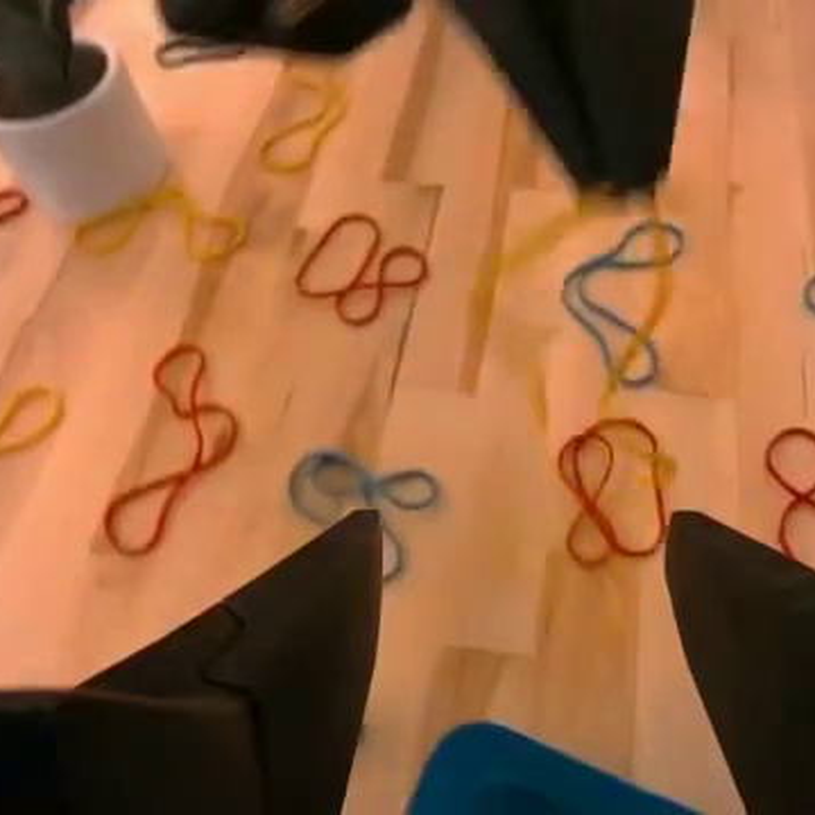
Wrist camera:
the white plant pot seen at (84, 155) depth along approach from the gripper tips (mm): 372
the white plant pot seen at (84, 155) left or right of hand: left
